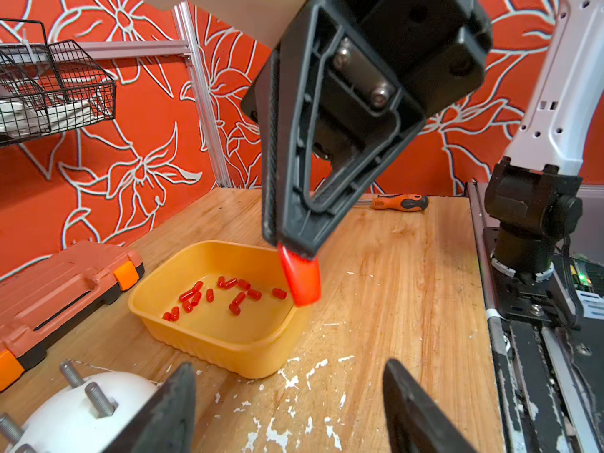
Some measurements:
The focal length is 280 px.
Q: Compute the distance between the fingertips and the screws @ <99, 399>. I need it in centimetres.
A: 17.6 cm
